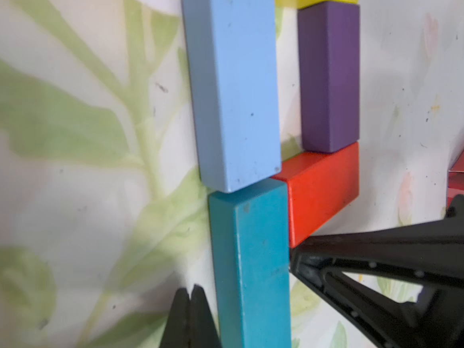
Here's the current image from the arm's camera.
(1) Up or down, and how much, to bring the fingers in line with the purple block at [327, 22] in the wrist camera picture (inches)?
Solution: up 3.3
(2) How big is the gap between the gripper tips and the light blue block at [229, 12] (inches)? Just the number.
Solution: 3.6
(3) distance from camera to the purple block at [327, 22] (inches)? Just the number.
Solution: 4.5
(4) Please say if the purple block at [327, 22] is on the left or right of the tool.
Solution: right
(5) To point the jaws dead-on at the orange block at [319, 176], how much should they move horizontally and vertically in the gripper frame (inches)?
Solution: right 2.3, then up 0.9
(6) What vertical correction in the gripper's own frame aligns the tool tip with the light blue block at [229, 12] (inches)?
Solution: up 3.4
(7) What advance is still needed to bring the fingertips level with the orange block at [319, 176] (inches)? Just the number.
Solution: 1.6
